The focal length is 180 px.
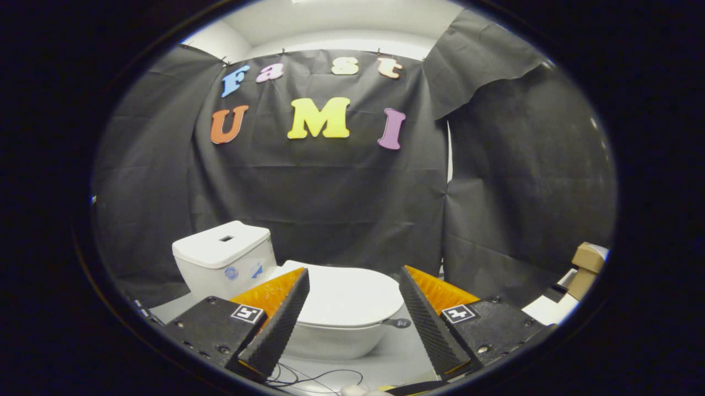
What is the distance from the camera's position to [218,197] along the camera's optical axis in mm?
1060

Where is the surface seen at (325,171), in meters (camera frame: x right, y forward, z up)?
(-0.202, 1.085, 0.206)

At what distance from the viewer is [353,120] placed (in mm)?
1020

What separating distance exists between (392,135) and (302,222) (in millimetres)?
883

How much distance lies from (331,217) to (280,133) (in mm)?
737

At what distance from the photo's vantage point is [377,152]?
3.540ft

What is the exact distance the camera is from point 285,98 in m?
0.962

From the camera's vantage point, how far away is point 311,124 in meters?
1.007

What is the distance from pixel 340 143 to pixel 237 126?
822mm

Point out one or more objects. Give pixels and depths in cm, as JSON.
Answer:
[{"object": "toilet lid", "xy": [347, 297], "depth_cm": 48.0}]

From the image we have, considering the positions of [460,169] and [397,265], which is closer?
[460,169]

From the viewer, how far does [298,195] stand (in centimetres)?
110.5

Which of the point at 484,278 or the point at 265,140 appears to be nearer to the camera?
the point at 484,278

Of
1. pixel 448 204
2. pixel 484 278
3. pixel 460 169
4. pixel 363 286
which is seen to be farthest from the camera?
pixel 448 204

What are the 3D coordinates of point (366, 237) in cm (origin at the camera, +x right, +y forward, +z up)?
(6.2, 119.5, -28.9)

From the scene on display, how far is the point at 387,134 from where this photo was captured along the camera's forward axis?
1045 mm

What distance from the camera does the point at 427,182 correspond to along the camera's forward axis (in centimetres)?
106.3

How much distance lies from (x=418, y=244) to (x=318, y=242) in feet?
2.284
